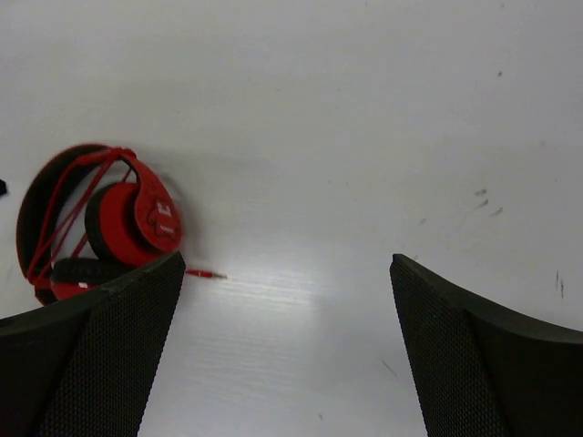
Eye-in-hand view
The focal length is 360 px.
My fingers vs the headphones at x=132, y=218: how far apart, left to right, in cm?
14.0cm left
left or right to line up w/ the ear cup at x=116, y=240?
left
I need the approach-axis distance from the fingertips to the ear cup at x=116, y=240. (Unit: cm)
9.3cm
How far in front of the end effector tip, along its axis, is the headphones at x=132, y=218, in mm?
115mm
